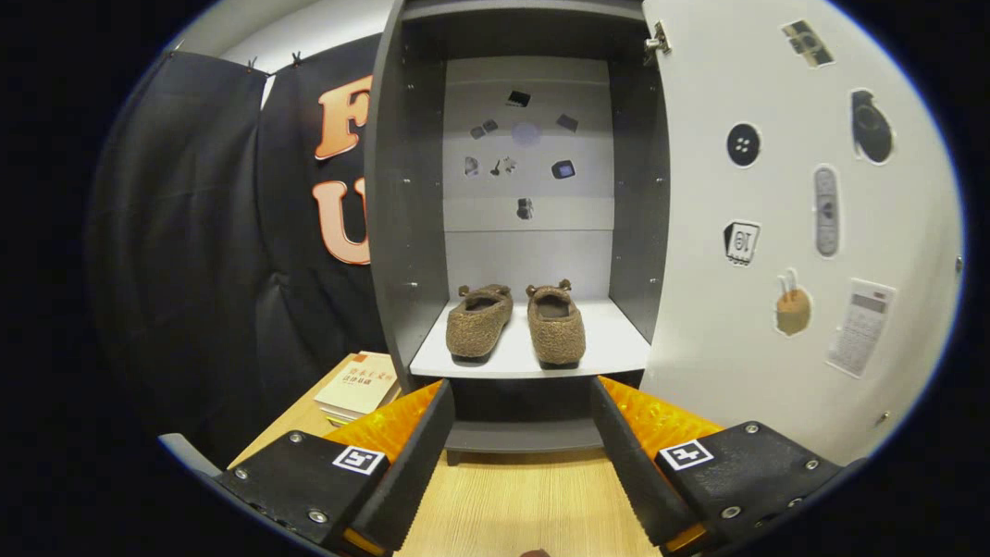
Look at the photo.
Query: Can you estimate how wide the fuzzy brown shoe located at (553, 305) actually is?
Result: 0.064 m
Query: The matching shoe located at (479, 317) and the fuzzy brown shoe located at (553, 305): which one is nearer to the camera?
Result: the matching shoe
Query: Determine the distance from the fuzzy brown shoe located at (553, 305) to the matching shoe located at (479, 317).
Result: 0.119 m
